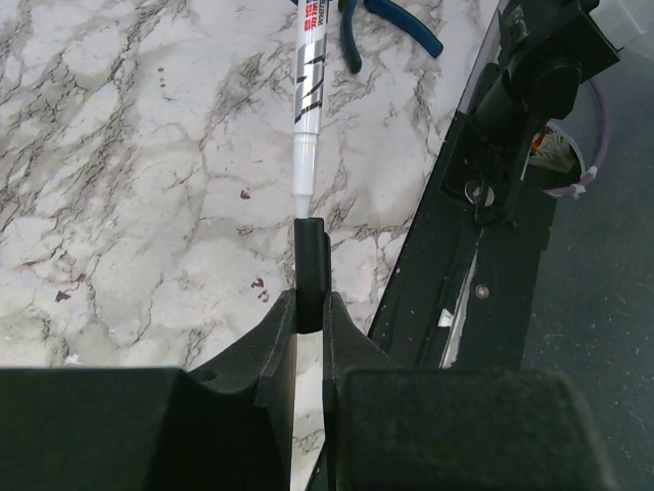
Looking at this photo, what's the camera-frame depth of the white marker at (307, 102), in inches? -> roughly 5.3 inches
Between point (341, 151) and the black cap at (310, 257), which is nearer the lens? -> the black cap at (310, 257)
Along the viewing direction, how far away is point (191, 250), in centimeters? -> roughly 31.0 centimeters
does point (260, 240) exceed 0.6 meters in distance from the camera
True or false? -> false
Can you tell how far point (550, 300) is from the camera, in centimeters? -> roughly 35.1 centimeters
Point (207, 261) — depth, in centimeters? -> roughly 30.8 centimeters
